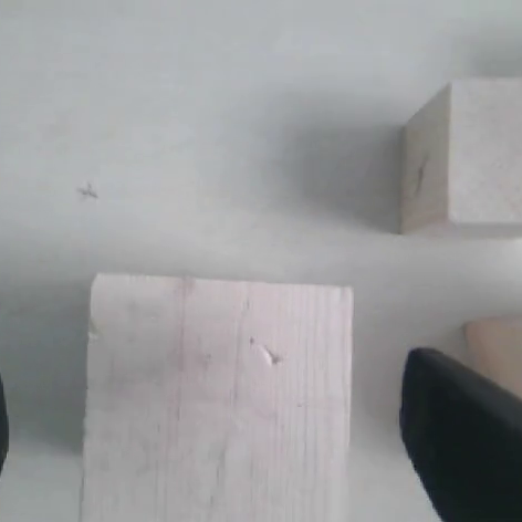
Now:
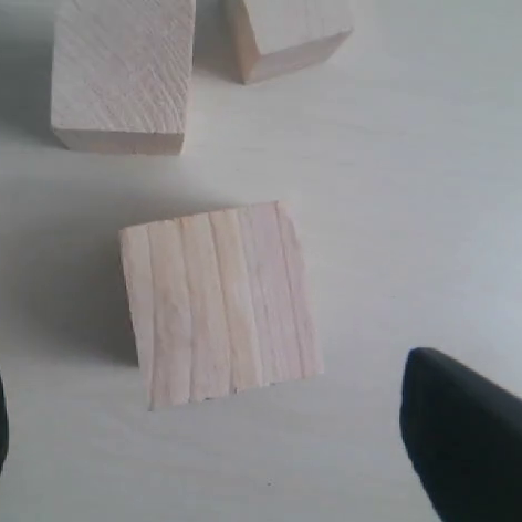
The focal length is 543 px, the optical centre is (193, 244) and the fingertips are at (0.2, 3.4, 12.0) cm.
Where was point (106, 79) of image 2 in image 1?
[506, 170]
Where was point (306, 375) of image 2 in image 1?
out of view
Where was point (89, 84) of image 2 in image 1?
[488, 177]
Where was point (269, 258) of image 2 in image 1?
out of view
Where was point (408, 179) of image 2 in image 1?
out of view
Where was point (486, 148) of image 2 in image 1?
out of view
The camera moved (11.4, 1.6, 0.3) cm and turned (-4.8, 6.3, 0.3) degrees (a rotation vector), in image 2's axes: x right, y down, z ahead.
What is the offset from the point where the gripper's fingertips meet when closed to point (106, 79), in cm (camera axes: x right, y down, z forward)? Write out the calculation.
Match in image 1: (506, 170)
Lens distortion: small
Corrected for the turn = (506, 170) rotated by (4.8, -6.3, -0.3) degrees = (434, 127)
Shift in x = 434 − 106 = 328 px
Pixels from centre = 434 − 193 = 241 px
Depth = (focal length × move right − pixels from centre × move ahead) ÷ shift = (543 × 11.4 − 241 × 0.3) ÷ 328 = (6190.2 − 72.3) ÷ 328 = 6117.9 ÷ 328 = 18.7 cm
Right of the camera = (x − centre x) × depth ÷ focal length = (106 − 193) × 18.7 ÷ 543 = -3.0 cm
Down from the camera = (y − centre y) × depth ÷ focal length = (79 − 244) × 18.7 ÷ 543 = -5.7 cm
From the fingertips = (right, down, depth) − fingertips = (-3.0, -5.7, 18.7) − (0.2, 3.4, 12.0) = (-3.2, -9.1, 6.7) cm
Between the fingers? no
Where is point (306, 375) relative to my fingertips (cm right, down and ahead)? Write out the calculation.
Match in image 1: out of view, so can't triangulate
Depth by eye ≈ 17.9 cm
Right of the camera = (x − centre x) × depth ÷ focal length = (306 − 193) × 17.9 ÷ 543 = 3.7 cm
Down from the camera = (y − centre y) × depth ÷ focal length = (375 − 244) × 17.9 ÷ 543 = 4.3 cm
From the fingertips = (right, down, depth) − fingertips = (3.7, 4.3, 17.9) − (0.2, 3.4, 12.0) = (3.5, 0.9, 5.9) cm
Between the fingers? no
